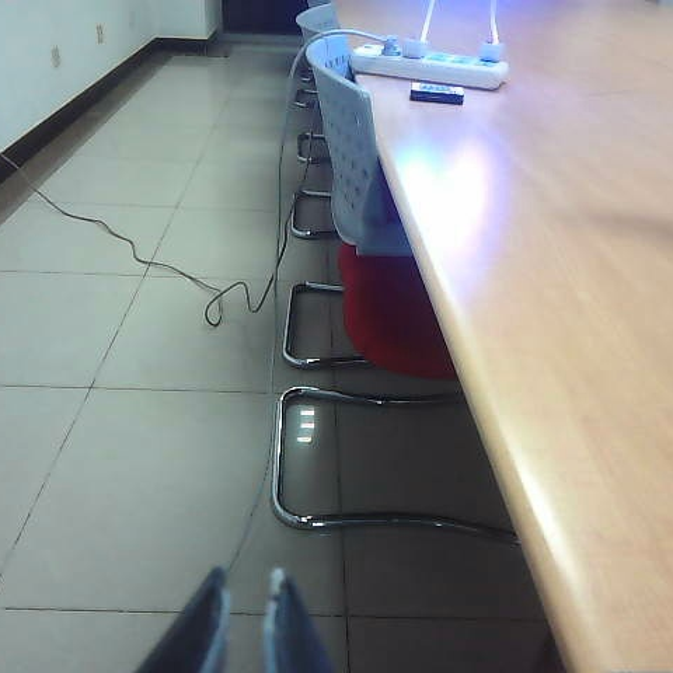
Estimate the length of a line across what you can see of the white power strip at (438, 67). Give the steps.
Physical size ≈ 27.6 cm
Opposite edges: (352, 56), (507, 76)
Size in pixels = √((507 - 352)² + (76 - 56)²) = 156 px
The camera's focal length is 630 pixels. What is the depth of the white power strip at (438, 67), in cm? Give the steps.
Depth = focal length × physical size / size in pixels = 630 × 27.6 / 156 = 111.5 cm
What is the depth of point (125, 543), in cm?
122.4
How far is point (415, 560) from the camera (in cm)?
122.0
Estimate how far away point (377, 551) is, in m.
1.232
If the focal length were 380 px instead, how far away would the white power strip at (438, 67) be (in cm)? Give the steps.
Depth = focal length × physical size / size in pixels = 380 × 27.6 / 156 = 67.2 cm
